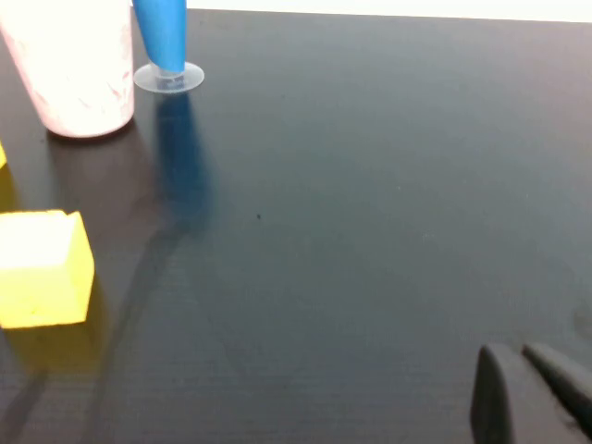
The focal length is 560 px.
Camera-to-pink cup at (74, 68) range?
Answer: 334 mm, roughly.
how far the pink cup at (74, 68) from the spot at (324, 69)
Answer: Somewhere around 205 mm.
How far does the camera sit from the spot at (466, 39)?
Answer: It's roughly 514 mm from the lens.
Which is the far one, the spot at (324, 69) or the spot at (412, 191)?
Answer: The spot at (324, 69) is further.
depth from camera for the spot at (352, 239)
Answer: Its depth is about 308 mm.
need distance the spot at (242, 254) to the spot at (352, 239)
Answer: Roughly 62 mm in a straight line.
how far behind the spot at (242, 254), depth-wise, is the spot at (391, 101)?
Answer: Depth difference is 129 mm.
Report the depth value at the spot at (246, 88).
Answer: Approximately 433 mm.
